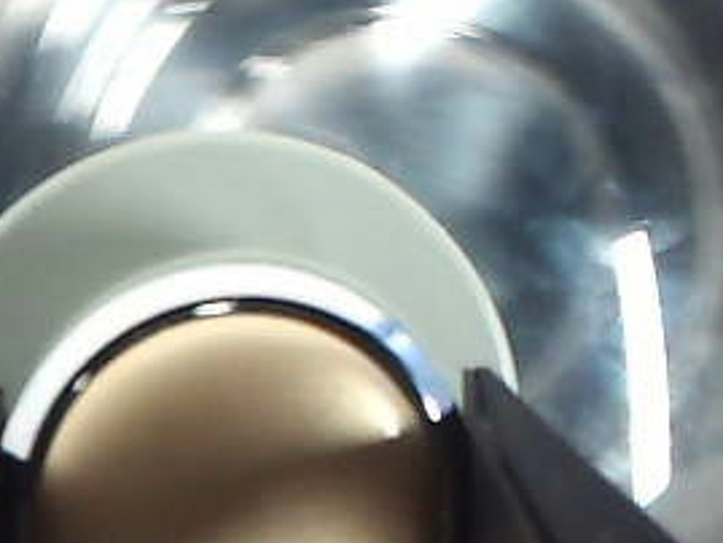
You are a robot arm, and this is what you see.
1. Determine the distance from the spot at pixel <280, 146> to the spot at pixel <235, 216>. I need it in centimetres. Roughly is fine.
It comes to 1 centimetre.
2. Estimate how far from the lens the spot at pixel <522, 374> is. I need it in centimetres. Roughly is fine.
It's about 31 centimetres away.
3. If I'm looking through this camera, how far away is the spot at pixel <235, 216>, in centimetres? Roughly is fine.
Around 13 centimetres.
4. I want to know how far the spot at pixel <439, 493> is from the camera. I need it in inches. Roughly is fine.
Maybe 5 inches.
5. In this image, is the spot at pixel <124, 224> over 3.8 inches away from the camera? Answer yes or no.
Yes.
